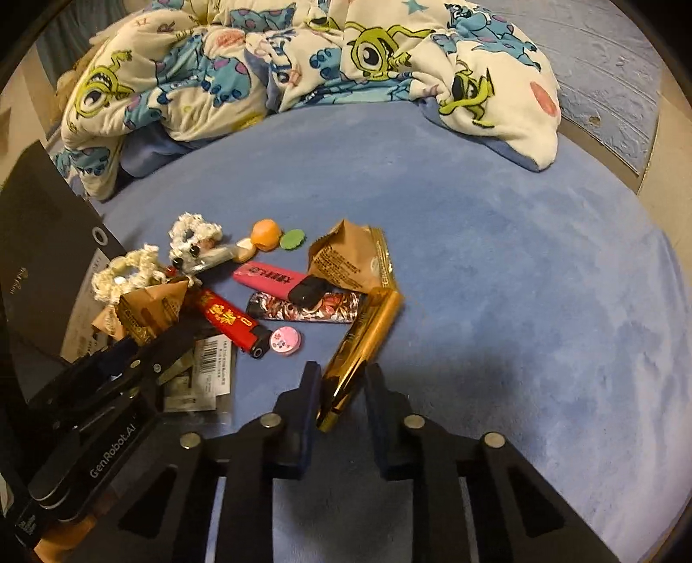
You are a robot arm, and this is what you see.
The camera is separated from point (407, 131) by 11 inches.
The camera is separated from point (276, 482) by 4 inches.
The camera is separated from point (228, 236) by 9 inches.
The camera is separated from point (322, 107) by 16 inches.
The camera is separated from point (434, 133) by 10 inches.
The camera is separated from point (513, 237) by 6 inches.
